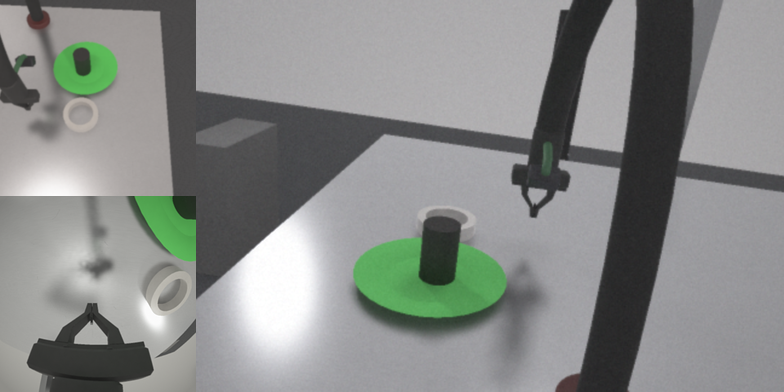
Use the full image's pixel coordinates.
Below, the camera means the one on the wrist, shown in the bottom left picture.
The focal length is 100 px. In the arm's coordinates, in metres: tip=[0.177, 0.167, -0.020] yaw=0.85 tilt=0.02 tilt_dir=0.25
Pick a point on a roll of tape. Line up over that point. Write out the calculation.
Roll of tape: pixel (161, 283)
Going straight down, the gripper lands at: (93, 287)
Offset right in the picture: about 0.108 m
Offset up in the picture: about 0.021 m
Picture right, in the arm's axes = (cos(yaw), sin(yaw)) = (cos(0.85), sin(0.85)) = (0.660, 0.751)
Picture up, in the arm's axes = (-sin(yaw), cos(yaw)) = (-0.751, 0.660)
Move = offset right * picture right + offset up * picture up = 0.108 * (0.660, 0.751) + 0.021 * (-0.751, 0.660) = (0.056, 0.095) m
New position = tip + move = (0.177, 0.167) + (0.056, 0.095) = (0.233, 0.262) m
Length of the move = sqrt(0.056^2 + 0.095^2) = 0.110 m
Lined up before the move (within 0.02 m)? 0.110 >= 0.02, so no
